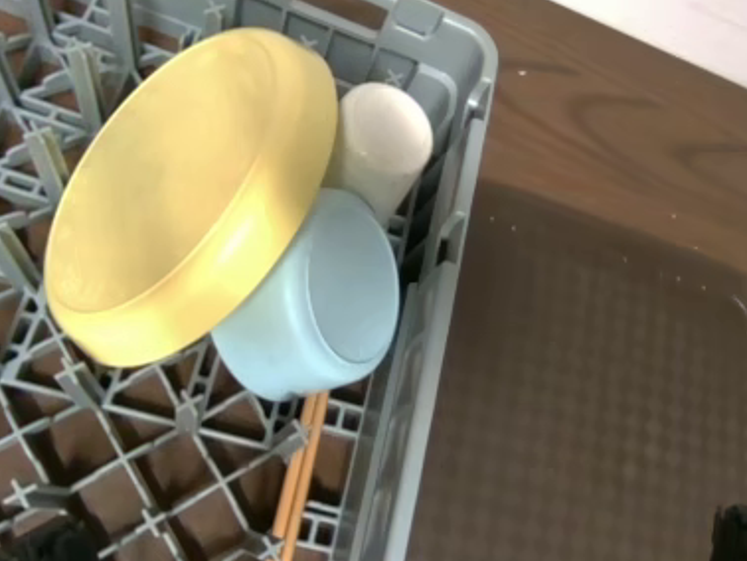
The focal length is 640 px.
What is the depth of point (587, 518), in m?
0.43
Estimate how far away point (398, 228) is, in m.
0.41
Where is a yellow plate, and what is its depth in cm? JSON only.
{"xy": [196, 180], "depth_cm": 27.3}
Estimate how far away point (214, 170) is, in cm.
26.8
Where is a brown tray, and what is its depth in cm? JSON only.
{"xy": [609, 415], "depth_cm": 45.8}
